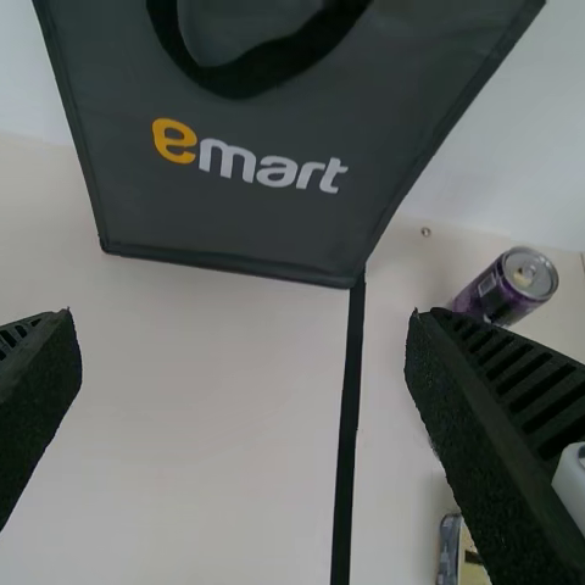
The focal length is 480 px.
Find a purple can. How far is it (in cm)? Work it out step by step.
Location: (518, 283)
Edges: (486, 270), (526, 313)
Size in pixels = √((526 − 486)² + (313 − 270)²) = 59 px
Physical size ≈ 5.3 cm
Distance from the camera = focal length × physical size ÷ size in pixels = 480 × 5.3 ÷ 59 = 43.1 cm
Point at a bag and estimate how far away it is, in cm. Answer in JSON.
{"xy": [267, 159], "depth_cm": 36.3}
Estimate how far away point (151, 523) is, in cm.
42.2
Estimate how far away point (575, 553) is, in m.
0.055
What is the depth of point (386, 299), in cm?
56.8
